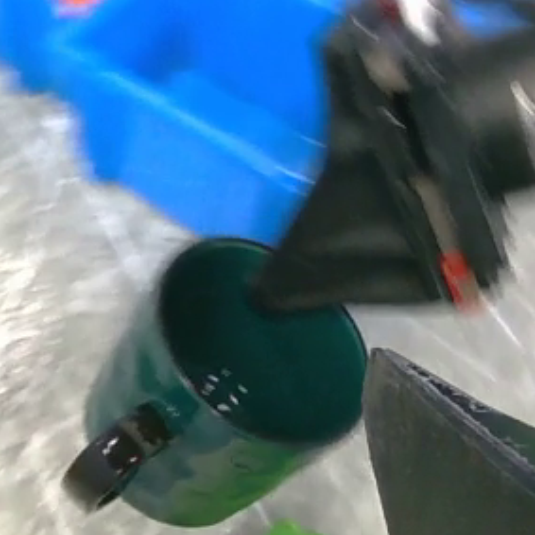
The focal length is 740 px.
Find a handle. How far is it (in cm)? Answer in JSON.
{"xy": [106, 465], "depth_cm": 22.8}
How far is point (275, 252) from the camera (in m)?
0.282
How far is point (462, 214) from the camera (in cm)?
22.3
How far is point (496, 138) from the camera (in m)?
0.213
